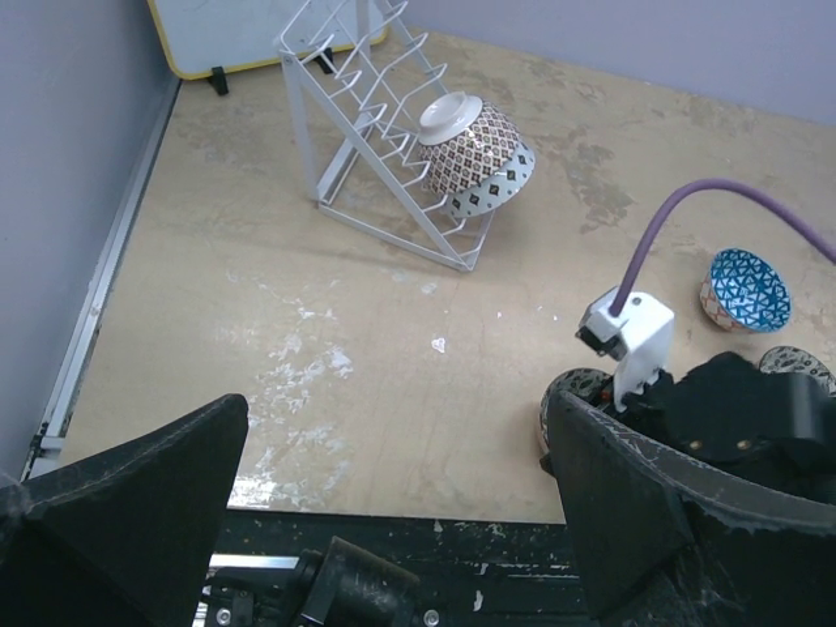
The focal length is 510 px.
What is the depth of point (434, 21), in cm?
77.8
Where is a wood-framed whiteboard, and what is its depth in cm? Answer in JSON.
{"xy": [204, 33], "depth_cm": 58.8}
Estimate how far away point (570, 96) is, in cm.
79.3
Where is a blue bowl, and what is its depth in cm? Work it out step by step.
Location: (745, 294)
Edges: (707, 276), (789, 315)
Size in the image = √((789 - 707)² + (315 - 276)²) = 91 px
True size ≈ 11.7 cm
Distance = focal length × true size / size in the image = 510 × 11.7 / 91 = 65.6 cm
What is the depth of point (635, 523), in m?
0.09
